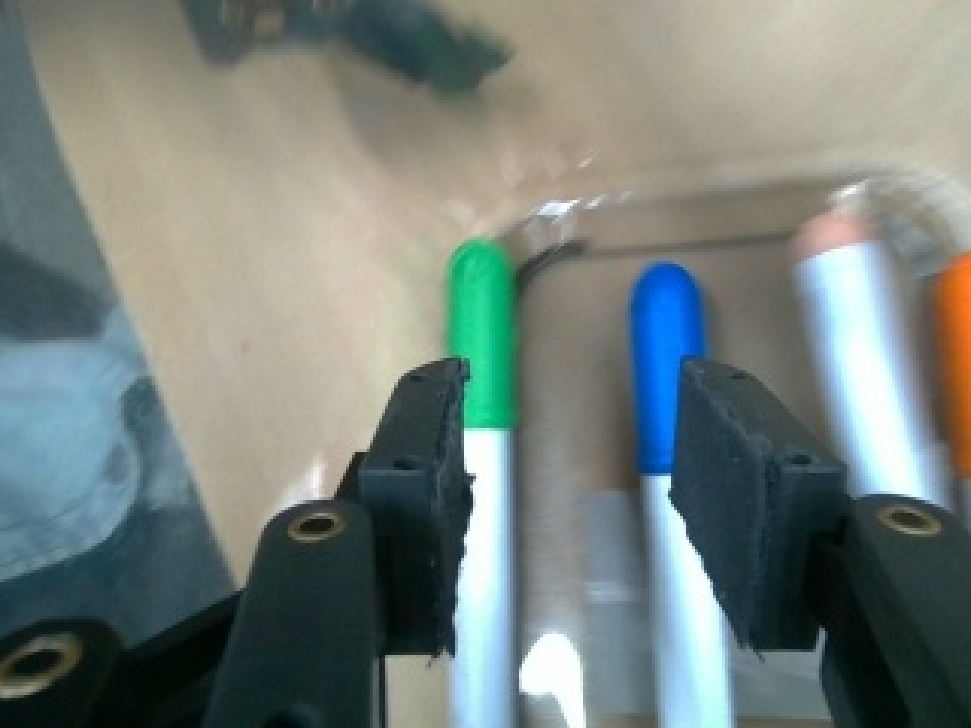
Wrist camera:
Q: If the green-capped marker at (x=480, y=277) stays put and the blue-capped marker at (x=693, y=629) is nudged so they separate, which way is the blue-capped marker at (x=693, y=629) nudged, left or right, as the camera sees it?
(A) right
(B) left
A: A
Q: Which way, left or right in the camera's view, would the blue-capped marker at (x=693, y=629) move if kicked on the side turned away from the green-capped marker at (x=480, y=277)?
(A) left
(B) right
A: A
